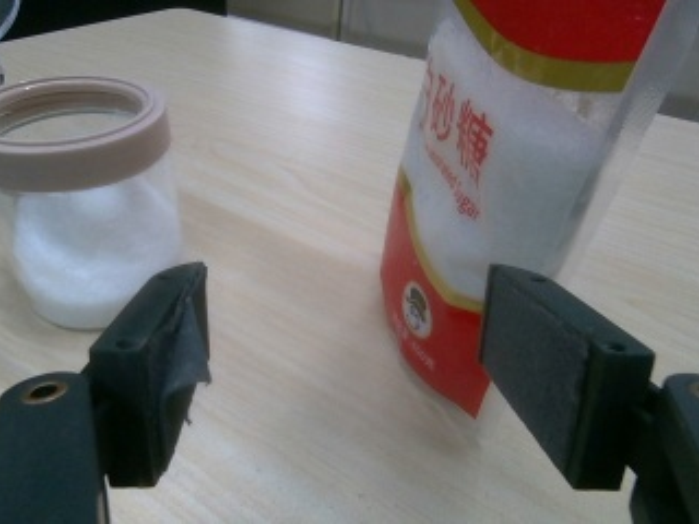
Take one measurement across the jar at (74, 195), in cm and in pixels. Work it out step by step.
True span ≈ 7.2 cm
Edge pixels: (4, 228), (166, 153)
Span in the image = √((166 - 4)² + (228 - 153)²) = 179 px
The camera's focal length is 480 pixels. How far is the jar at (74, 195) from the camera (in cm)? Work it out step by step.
Depth = focal length × true span / span in the image = 480 × 7.2 / 179 = 19.3 cm
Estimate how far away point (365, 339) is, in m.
0.224
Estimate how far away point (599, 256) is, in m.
0.280
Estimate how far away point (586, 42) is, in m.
0.101
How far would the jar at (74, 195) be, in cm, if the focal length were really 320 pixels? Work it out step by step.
Depth = focal length × true span / span in the image = 320 × 7.2 / 179 = 12.9 cm
